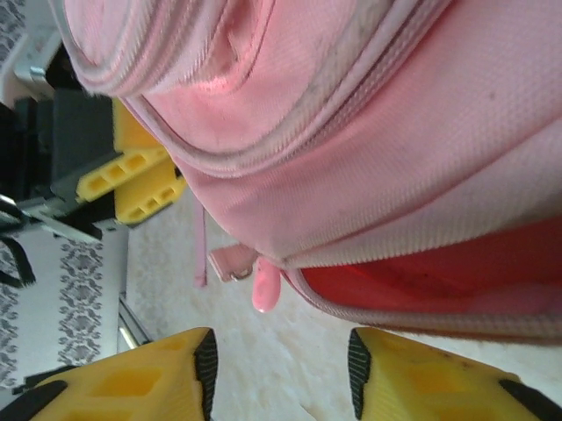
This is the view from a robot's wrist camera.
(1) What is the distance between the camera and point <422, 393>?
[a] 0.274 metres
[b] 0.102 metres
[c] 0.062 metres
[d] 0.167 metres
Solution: c
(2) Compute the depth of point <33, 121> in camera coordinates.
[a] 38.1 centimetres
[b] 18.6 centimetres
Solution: b
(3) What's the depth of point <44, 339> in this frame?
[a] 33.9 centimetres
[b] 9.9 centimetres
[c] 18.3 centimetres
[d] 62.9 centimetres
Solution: d
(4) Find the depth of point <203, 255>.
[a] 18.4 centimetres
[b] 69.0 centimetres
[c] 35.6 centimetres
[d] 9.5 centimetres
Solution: c
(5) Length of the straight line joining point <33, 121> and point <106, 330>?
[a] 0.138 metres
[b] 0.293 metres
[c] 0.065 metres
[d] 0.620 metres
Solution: d
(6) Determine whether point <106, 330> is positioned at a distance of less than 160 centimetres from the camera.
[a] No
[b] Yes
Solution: b
